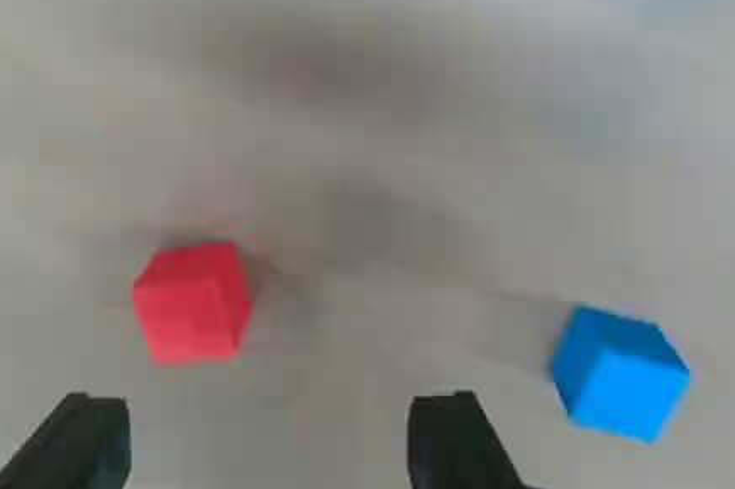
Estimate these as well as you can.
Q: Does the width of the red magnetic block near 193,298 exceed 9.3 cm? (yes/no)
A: no
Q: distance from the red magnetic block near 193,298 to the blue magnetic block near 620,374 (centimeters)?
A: 16.5 cm
